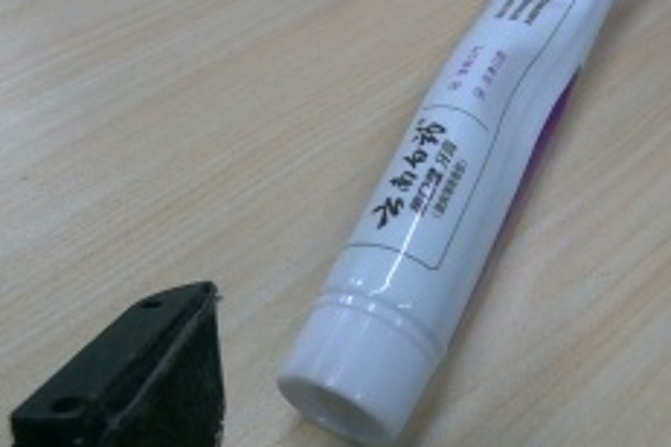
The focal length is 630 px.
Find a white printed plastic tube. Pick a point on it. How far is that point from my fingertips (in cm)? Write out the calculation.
Where the fingertips would meet: at (463, 312), depth ≈ 11.4 cm
White printed plastic tube: at (399, 288), depth ≈ 12.4 cm
Forward = object depth − fingertip depth = 12.4 − 11.4 = 1.0 cm
Right of the fingertips ≈ -1.2 cm
Down from the fingertips ≈ -0.4 cm
Total distance = √(forward² + right² + down²) = √(1.0² + (-1.2)² + (-0.4)²) = 1.6 cm
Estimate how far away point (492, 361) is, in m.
0.148
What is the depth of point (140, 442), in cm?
6.6
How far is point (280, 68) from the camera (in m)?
0.198
